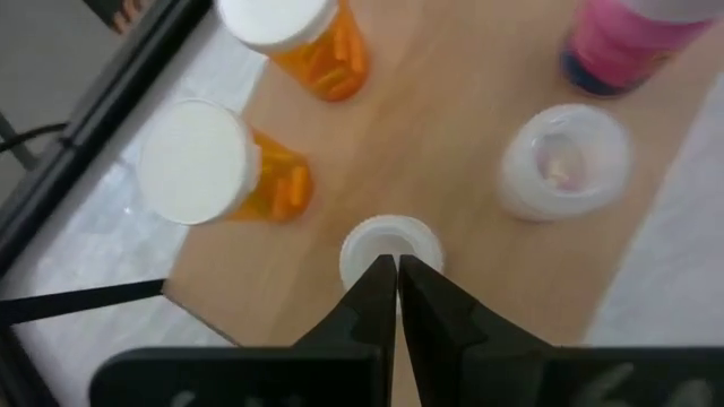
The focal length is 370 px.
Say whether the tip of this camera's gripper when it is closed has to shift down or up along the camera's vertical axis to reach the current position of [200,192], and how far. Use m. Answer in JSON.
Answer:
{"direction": "up", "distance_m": 0.024}

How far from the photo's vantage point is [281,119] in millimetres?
194

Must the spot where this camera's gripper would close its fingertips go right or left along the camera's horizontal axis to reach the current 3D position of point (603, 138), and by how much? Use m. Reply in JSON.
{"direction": "right", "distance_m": 0.055}

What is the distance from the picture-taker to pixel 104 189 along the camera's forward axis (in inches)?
11.19

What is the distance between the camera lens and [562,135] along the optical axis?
0.340 feet

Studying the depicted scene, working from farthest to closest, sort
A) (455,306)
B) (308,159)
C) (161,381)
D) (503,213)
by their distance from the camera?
(308,159) → (503,213) → (455,306) → (161,381)

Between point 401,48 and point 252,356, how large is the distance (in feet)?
0.575

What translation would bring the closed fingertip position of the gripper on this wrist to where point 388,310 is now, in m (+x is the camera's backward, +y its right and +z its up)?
(0.039, -0.006, -0.001)

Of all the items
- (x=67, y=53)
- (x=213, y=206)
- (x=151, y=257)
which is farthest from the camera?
(x=67, y=53)

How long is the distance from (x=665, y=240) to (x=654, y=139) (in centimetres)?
6.6

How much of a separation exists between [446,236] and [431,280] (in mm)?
85

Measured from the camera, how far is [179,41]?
10.68 inches

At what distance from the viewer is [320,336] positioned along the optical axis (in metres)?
0.061

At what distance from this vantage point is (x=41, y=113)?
1.574 m

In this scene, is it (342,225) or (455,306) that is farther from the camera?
(342,225)

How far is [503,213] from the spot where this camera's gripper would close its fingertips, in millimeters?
75

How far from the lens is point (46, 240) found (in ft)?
0.971

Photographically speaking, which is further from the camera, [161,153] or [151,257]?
[151,257]

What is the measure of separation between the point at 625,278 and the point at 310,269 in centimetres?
16.2

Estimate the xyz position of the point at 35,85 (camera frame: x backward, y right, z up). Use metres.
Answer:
(-1.594, -1.449, 0.535)

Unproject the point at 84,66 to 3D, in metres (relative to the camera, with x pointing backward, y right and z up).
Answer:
(-1.529, -1.186, 0.595)

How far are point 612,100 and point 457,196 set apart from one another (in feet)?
0.250

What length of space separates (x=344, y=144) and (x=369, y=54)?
47mm

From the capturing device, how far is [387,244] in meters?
0.115

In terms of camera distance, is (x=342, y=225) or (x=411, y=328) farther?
(x=342, y=225)

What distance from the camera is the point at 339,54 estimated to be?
15.3cm

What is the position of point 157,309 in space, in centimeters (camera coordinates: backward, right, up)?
(-26.1, -14.9, -7.3)
